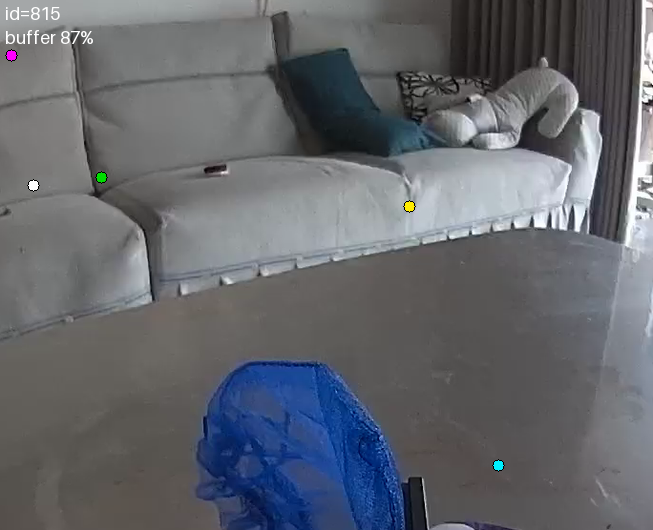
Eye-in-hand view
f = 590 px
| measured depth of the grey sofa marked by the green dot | 1.64m |
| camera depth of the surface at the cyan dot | 0.37m |
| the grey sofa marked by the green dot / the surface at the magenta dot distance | 0.50m |
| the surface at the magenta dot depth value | 1.51m |
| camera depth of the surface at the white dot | 1.51m |
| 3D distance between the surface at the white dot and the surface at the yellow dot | 1.05m |
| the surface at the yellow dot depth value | 1.56m |
